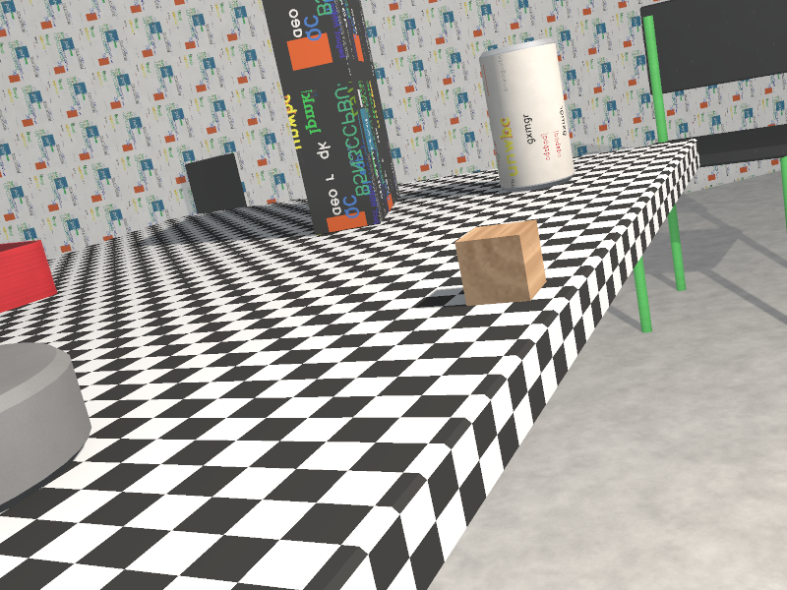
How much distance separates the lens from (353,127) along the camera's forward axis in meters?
0.673

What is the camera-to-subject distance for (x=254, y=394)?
1.050 feet

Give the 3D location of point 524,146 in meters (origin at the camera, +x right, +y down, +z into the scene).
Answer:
(0.112, -0.127, 0.692)

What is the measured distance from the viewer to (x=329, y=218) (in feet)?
2.282

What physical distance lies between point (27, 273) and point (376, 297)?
36.2 cm

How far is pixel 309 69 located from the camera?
66.5cm

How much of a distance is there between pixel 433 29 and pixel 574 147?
86.7cm

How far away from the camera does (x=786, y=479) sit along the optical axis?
4.495 ft

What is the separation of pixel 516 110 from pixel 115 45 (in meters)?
3.082

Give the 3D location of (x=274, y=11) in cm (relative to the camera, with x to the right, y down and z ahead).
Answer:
(-9.6, -22.9, 65.6)

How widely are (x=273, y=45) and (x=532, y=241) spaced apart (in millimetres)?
371

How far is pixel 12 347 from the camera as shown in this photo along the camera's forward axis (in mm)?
328

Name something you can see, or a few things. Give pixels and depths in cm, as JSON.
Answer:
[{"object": "can", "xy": [527, 115], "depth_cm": 68.4}]

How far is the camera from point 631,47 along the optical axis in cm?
383.6

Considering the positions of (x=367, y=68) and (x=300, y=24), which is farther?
(x=367, y=68)

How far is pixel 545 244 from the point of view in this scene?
1.576 feet

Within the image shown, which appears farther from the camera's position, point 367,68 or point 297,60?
point 367,68

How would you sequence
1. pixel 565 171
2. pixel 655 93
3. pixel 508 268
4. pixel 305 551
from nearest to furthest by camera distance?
1. pixel 305 551
2. pixel 508 268
3. pixel 565 171
4. pixel 655 93
